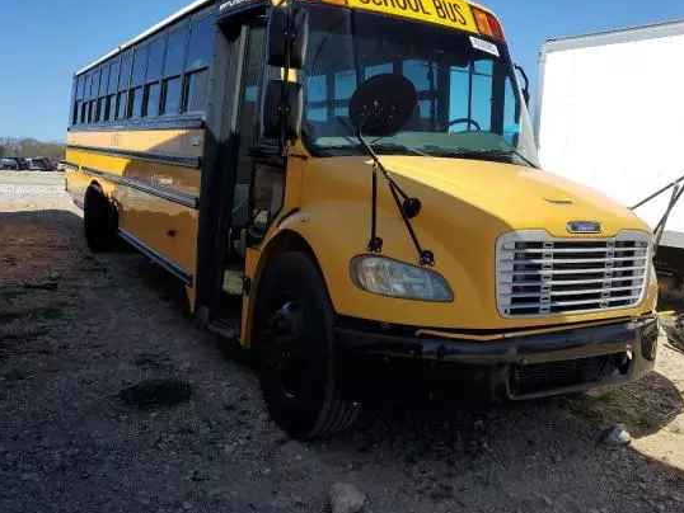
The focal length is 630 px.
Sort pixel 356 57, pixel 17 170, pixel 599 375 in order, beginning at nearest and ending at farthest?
pixel 599 375 → pixel 356 57 → pixel 17 170

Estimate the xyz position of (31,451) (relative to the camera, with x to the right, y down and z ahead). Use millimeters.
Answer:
(-1602, 1005, 3346)

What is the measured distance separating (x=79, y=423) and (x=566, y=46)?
6.92m

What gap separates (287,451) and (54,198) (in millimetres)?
19235

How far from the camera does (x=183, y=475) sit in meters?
3.20

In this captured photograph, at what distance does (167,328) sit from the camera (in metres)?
5.66

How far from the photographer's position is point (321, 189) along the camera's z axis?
3.45m

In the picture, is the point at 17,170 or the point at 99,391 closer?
the point at 99,391

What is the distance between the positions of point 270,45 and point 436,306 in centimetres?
157

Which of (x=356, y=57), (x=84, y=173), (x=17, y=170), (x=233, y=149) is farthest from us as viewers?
(x=17, y=170)

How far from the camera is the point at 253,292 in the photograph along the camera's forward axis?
12.8 ft

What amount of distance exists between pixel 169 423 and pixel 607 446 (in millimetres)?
2545

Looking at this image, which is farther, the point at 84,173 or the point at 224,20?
the point at 84,173

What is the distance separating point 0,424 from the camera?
362 centimetres

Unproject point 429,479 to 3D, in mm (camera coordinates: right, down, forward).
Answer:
(445, 1135, 3242)

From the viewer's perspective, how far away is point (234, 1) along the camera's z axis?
4.32m

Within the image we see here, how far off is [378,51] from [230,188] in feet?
4.63

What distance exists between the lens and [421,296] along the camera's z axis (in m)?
2.88

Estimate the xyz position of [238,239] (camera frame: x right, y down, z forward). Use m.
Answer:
(-0.75, -0.13, 4.62)

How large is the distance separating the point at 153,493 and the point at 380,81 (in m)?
2.29

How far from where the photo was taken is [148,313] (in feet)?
20.2

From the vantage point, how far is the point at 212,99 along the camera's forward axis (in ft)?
15.0

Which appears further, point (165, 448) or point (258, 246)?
point (258, 246)
